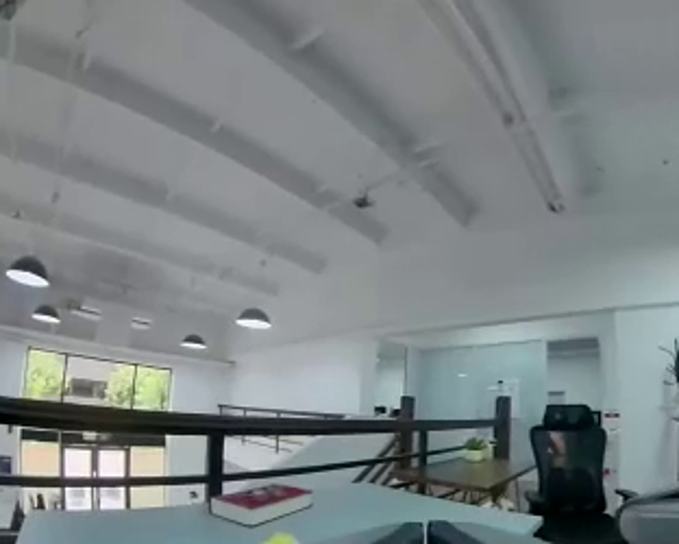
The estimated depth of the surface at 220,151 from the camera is 12.2ft.
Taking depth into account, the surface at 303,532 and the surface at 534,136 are 10.6ft apart.
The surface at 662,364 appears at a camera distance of 6.8ft.
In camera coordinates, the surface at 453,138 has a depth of 10.7ft.
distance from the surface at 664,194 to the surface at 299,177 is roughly 14.3ft
